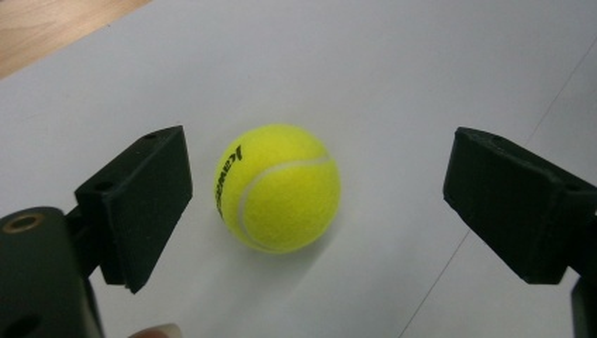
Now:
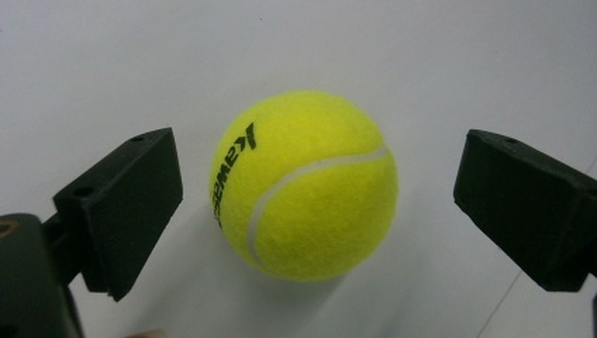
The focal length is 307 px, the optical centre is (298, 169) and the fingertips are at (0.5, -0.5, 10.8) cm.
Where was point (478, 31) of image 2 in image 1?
[413, 75]
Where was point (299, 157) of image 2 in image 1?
[268, 162]
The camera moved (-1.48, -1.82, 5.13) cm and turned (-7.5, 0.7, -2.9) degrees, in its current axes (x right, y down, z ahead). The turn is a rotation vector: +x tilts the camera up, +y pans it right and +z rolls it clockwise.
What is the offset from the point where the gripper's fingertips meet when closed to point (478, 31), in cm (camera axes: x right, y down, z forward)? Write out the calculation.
In image 1: (413, 75)
Lens distortion: small
With the camera's turn undone = (413, 75) rotated by (7.5, -0.7, 2.9) degrees = (420, 36)
Parallax in x = 420 - 478 = -58 px
Pixels from centre = 420 - 298 = 122 px
Depth = (focal length × move right - pixels from centre × move ahead) / parallax = (307 × (-1.48) - 122 × 5.13) / (-58) = (-454.36 - 625.86) / (-58) = -1080.22 / (-58) = 18.6 cm
Right of the camera = (x - centre x) × depth / focal length = (478 - 298) × 18.6 / 307 = 10.9 cm
Down from the camera = (y - centre y) × depth / focal length = (31 - 169) × 18.6 / 307 = -8.4 cm
Offset = (right, down, depth) - fingertips = (10.9, -8.4, 18.6) - (0.5, -0.5, 10.8) = (10.4, -7.9, 7.8) cm
Between the fingers? no
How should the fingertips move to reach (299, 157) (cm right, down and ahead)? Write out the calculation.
In image 1: (268, 162)
Lens distortion: small
With the camera's turn undone = (268, 162) rotated by (7.5, -0.7, 2.9) degrees = (265, 120)
Parallax in y = 120 - 157 = -37 px
Pixels from centre = 120 - 169 = -49 px
Depth = (focal length × move down - pixels from centre × move ahead) / parallax = (307 × (-1.82) - (-49) × 5.13) / (-37) = (-558.74 - (-251.37)) / (-37) = -307.37 / (-37) = 8.3 cm
Right of the camera = (x - centre x) × depth / focal length = (299 - 298) × 8.3 / 307 = 0.0 cm
Down from the camera = (y - centre y) × depth / focal length = (157 - 169) × 8.3 / 307 = -0.3 cm
Offset = (right, down, depth) - fingertips = (0.0, -0.3, 8.3) - (0.5, -0.5, 10.8) = (-0.5, 0.2, -2.5) cm
Between the fingers? yes
